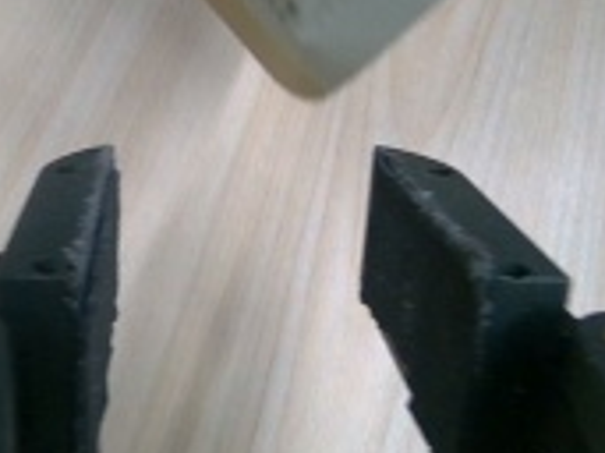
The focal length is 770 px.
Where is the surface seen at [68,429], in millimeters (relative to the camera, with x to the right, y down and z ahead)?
(-24, 21, 77)

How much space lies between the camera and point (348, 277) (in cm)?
16.9

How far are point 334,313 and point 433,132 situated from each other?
0.052 meters

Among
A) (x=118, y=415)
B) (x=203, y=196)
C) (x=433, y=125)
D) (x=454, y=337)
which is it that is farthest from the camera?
(x=433, y=125)

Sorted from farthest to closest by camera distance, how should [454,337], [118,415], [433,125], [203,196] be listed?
[433,125]
[203,196]
[118,415]
[454,337]

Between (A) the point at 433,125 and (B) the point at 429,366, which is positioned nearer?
(B) the point at 429,366

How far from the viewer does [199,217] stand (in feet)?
0.544

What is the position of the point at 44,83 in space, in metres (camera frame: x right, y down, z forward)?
(-0.059, -0.033, 0.168)

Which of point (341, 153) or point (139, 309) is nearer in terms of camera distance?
point (139, 309)

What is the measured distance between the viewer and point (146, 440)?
0.146m

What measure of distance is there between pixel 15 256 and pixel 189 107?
104mm

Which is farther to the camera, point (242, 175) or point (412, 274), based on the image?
point (242, 175)

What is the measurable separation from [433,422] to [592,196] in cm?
12.0

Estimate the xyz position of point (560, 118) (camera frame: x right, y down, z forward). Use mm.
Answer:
(62, -27, 199)

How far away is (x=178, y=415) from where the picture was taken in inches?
5.90

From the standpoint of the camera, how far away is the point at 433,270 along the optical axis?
0.086 m

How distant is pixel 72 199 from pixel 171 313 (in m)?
0.071

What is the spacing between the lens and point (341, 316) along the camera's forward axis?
0.544 ft

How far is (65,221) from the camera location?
8.3 centimetres

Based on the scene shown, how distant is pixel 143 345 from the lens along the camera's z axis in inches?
6.02

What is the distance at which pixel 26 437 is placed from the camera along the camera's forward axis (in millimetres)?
76

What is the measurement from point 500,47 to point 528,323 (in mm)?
141

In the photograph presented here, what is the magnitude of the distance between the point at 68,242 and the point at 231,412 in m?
0.082
